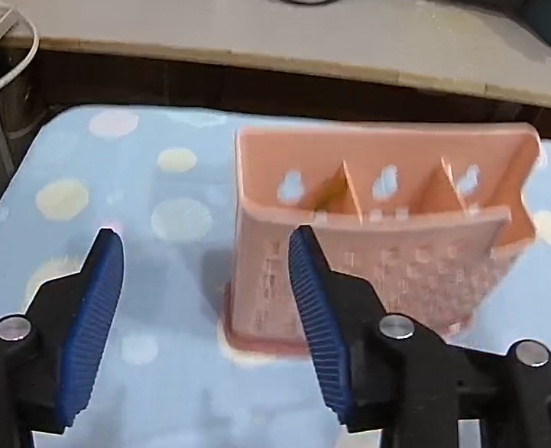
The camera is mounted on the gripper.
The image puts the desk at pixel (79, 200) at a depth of 0.373 metres.
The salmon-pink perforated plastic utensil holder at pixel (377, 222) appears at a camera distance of 0.209 metres.
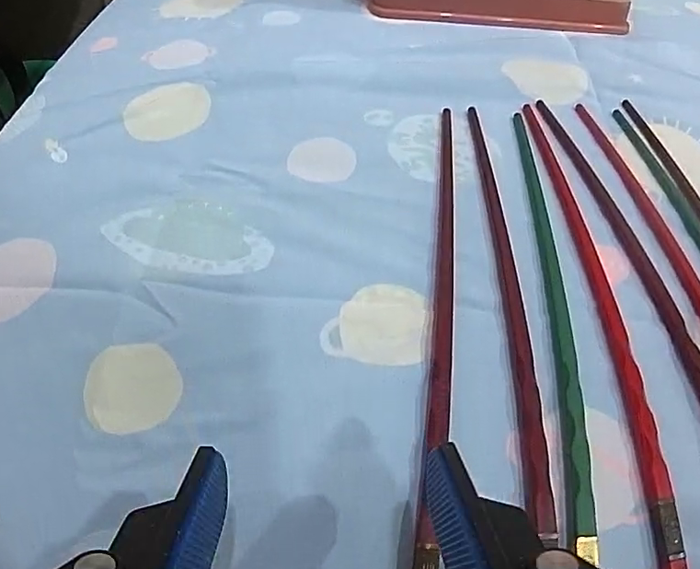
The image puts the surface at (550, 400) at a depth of 0.173 metres.
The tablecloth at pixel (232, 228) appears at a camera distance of 0.217 metres.
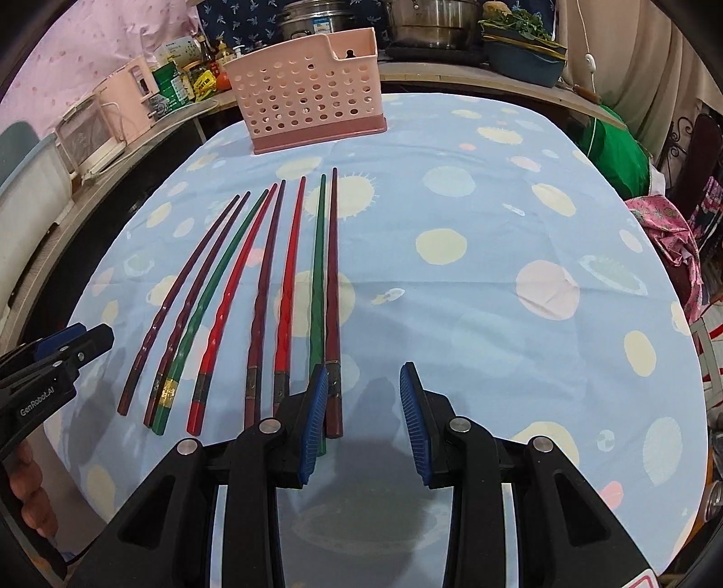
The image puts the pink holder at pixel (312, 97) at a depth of 0.264 metres.
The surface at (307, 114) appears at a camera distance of 0.283 metres.
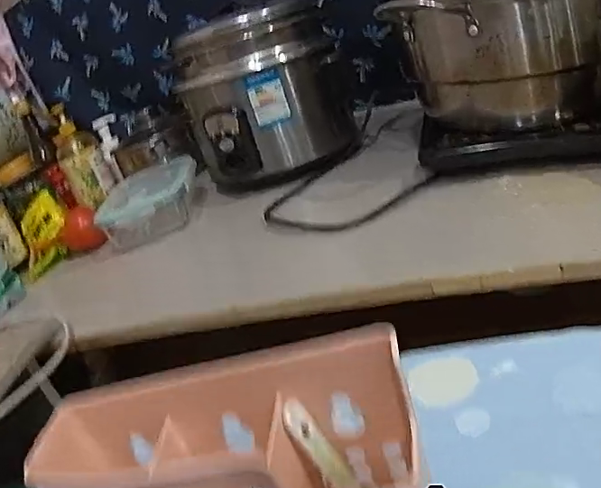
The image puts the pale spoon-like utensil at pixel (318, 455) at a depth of 0.255 metres.
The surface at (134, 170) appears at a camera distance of 1.035 metres.
